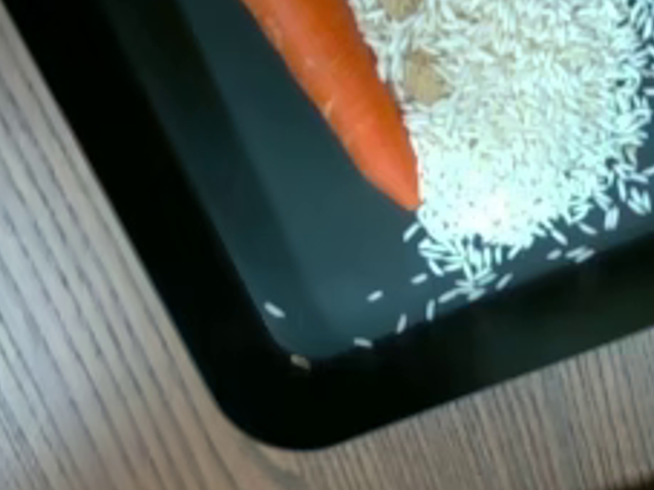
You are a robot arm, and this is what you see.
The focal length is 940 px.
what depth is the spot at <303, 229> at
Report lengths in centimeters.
28.1 centimeters
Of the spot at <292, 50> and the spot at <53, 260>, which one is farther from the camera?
the spot at <53, 260>
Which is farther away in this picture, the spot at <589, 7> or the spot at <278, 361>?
the spot at <278, 361>
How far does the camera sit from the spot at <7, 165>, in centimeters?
28.8 centimeters
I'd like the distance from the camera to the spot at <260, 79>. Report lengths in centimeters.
27.0 centimeters
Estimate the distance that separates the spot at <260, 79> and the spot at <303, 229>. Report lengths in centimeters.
4.5 centimeters
